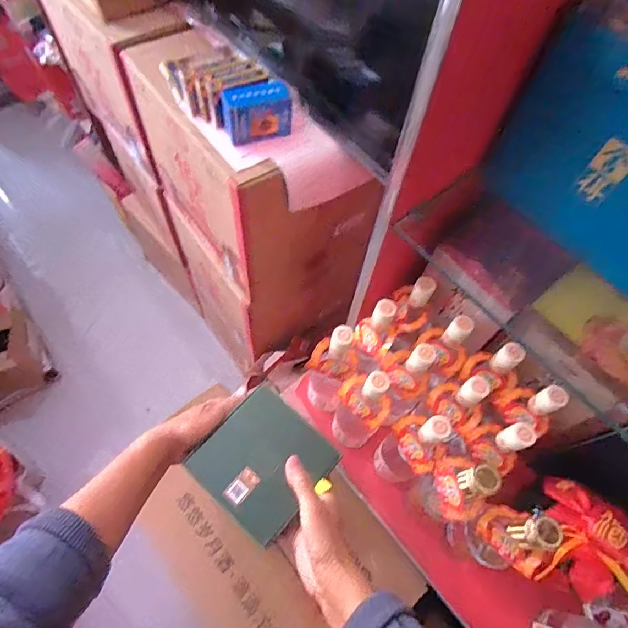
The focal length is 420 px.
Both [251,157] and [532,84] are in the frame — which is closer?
[532,84]

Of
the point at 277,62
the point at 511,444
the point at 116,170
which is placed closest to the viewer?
the point at 511,444

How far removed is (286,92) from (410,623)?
619 mm

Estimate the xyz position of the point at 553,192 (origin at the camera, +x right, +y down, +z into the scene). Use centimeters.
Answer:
(29.1, -14.7, 50.5)

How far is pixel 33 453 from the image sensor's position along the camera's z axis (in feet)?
4.884

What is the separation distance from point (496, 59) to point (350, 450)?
1.983ft

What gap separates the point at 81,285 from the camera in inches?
66.49

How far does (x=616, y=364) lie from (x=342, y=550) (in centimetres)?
39.1

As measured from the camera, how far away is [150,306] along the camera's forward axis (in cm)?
174.1

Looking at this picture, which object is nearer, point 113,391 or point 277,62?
point 277,62

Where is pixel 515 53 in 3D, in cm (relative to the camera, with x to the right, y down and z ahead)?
(20.4, -26.5, 42.2)

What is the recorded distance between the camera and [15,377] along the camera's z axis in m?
1.227

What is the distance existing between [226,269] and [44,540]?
0.572 metres

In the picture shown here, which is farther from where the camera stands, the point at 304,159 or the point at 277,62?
the point at 277,62

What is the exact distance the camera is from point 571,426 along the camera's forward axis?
57.9cm

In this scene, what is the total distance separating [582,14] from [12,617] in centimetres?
67.2

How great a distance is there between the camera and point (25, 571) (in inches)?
12.38

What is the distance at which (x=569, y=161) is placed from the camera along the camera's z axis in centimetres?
47.7

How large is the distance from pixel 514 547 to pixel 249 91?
669mm

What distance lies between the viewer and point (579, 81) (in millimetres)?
422

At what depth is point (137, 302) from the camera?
5.694 feet

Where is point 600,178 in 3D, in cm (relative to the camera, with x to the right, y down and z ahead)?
(28.8, -13.6, 41.9)

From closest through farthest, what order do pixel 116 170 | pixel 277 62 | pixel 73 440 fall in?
pixel 277 62, pixel 116 170, pixel 73 440
